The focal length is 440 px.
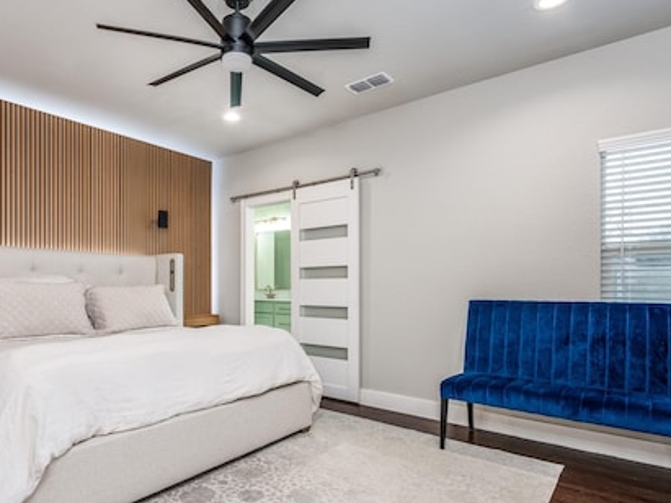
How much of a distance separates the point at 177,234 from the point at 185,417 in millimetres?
3120

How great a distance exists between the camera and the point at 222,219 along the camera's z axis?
5494 millimetres

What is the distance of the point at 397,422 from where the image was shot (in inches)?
146

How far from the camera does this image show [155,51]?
303cm

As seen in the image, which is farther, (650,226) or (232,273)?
(232,273)

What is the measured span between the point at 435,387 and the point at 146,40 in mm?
3435

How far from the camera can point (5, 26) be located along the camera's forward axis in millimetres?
2660

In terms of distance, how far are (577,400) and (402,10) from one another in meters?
2.52

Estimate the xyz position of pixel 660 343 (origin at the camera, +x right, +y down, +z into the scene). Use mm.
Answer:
(1918, 572, 2922)

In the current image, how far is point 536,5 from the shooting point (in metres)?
2.89

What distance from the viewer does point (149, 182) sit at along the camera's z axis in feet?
15.5

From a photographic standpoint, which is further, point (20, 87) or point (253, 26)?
point (20, 87)

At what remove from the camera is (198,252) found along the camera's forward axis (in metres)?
5.25

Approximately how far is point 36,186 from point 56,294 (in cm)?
125

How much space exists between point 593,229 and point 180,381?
9.59ft

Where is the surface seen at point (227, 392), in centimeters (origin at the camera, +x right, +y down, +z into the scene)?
(-66, 86, 255)

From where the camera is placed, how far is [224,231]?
5463 mm

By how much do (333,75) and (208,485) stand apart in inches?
119

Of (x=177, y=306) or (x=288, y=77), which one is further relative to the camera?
(x=177, y=306)

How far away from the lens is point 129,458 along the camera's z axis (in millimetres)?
1970

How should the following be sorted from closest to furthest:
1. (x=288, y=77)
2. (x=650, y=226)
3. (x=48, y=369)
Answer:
(x=48, y=369), (x=288, y=77), (x=650, y=226)

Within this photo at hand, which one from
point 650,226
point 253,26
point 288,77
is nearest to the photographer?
point 253,26

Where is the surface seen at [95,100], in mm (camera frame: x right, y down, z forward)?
(-2133, -1329, 3771)
